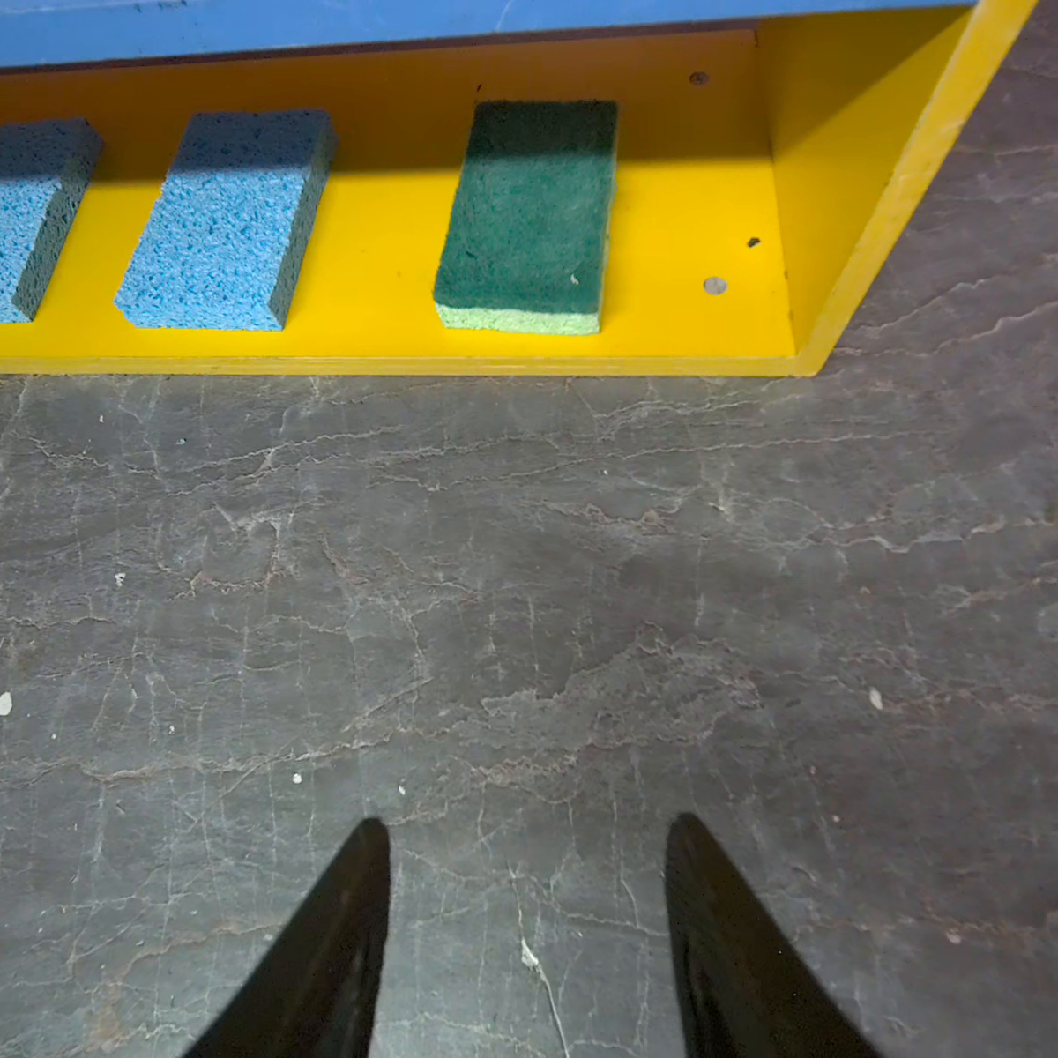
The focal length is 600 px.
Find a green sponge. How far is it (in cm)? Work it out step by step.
Location: (519, 277)
Endpoints: (454, 206), (607, 223)
Apparent span = √((607 - 454)² + (223 - 206)²) = 154 px
Physical span ≈ 6.8 cm
Depth = focal length × physical span / apparent span = 600 × 6.8 / 154 = 26.5 cm
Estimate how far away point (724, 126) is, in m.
0.289
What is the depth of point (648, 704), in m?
0.210
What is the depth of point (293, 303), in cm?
27.7
